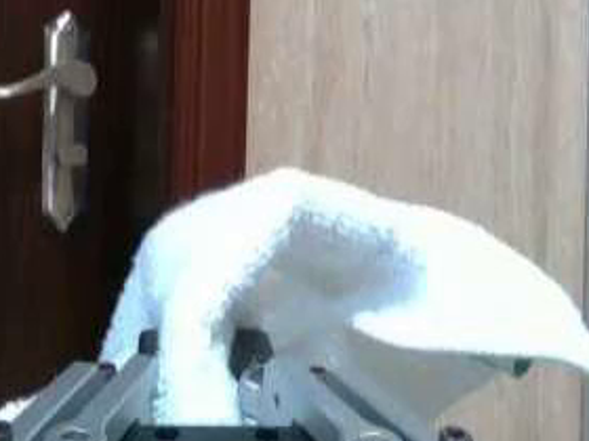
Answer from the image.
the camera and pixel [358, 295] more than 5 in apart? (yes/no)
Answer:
yes
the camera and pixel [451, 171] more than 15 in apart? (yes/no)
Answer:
yes
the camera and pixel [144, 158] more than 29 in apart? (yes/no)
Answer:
no
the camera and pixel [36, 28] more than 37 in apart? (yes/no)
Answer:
no
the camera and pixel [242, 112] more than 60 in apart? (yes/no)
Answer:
no
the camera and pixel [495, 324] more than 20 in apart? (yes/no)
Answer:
no
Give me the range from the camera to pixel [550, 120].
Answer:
about 32.7 in
